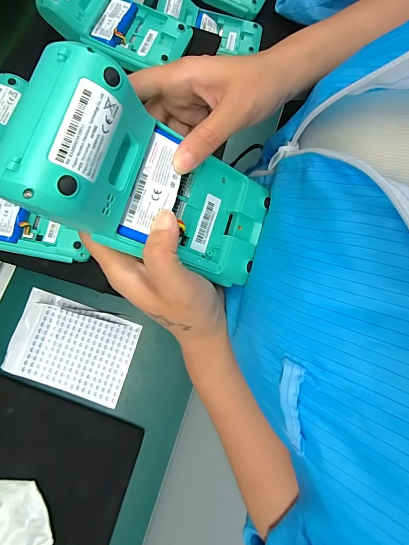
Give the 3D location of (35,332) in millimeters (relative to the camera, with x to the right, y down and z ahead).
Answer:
(-236, 71, 489)

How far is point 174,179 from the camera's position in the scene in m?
0.203

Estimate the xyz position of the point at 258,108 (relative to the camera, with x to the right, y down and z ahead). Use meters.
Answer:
(0.031, -0.102, 0.198)

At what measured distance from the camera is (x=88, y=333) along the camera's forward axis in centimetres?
50.6

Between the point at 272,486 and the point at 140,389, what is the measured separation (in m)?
0.270

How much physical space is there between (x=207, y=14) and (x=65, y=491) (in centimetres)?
70.7

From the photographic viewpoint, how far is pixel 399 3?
0.782 feet

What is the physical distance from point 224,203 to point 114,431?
0.377m

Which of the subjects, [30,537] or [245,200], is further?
[30,537]

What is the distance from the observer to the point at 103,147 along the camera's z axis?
5.75 inches

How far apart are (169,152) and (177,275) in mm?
73

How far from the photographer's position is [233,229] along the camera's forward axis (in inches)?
9.48

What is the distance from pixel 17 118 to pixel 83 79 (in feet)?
0.103

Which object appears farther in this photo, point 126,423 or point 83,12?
point 126,423

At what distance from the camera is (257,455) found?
27.7 cm

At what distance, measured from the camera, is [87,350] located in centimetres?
50.3

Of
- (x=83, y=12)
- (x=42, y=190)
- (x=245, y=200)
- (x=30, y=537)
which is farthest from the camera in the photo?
(x=30, y=537)

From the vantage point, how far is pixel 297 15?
49.2 centimetres

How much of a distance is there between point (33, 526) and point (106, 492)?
8.7cm

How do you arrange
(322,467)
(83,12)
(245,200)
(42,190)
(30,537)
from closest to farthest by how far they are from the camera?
(42,190) → (322,467) → (245,200) → (83,12) → (30,537)

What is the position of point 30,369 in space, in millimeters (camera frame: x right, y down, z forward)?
(-237, 117, 485)

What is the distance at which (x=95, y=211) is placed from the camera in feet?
0.526

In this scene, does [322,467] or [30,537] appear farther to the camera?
[30,537]
